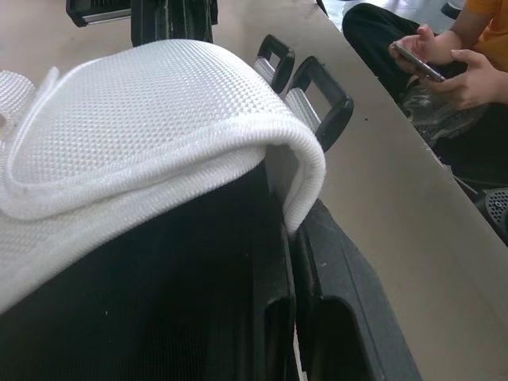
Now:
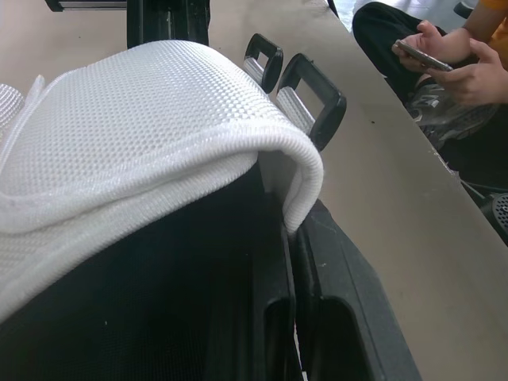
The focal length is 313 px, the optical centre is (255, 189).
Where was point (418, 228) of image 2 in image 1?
[414, 223]
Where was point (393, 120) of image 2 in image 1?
[386, 118]
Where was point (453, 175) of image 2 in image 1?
[445, 169]
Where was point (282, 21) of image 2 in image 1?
[276, 21]
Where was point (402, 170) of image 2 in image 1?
[396, 167]
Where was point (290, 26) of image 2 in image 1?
[284, 26]
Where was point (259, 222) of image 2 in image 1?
on the gripper
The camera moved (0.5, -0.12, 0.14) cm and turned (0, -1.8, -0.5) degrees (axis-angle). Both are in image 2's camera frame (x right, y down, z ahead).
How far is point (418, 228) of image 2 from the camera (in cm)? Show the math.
In image 1: (414, 223)
Lens distortion: small
Corrected for the turn = (414, 223) rotated by (0, 1.8, 0.5) degrees = (426, 225)
Shift in x = 426 − 418 = 8 px, too small to triangulate
Estimated depth ≈ 15.4 cm
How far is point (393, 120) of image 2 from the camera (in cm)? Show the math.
In image 1: (386, 118)
Lens distortion: small
Corrected for the turn = (386, 118) rotated by (0, 1.8, 0.5) degrees = (398, 118)
Shift in x = 398 − 393 = 5 px, too small to triangulate
Estimated depth ≈ 21.8 cm
